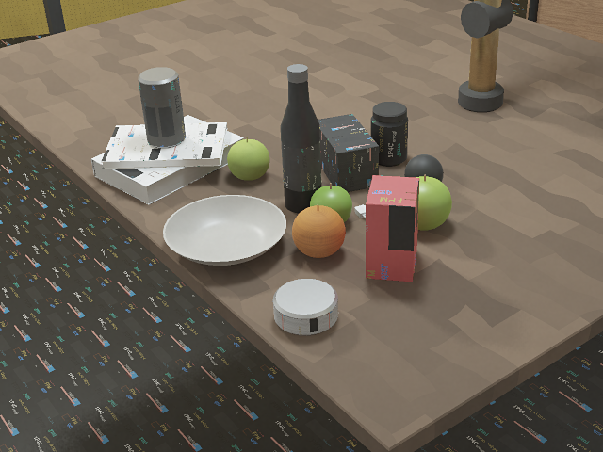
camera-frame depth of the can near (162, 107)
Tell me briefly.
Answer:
Maybe 1.44m.
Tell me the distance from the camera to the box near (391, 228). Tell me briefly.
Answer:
1.18m, roughly.
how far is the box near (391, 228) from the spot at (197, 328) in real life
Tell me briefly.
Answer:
It comes to 1.47m.
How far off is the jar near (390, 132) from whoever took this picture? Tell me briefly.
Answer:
I'd say 1.46m.
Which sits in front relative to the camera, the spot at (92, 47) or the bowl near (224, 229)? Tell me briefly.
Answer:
Should be the bowl near (224, 229).
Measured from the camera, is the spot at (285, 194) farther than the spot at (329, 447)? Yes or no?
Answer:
no
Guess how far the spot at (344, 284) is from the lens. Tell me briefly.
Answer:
Roughly 1.23m.
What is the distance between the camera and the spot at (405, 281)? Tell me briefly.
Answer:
Around 1.22m.
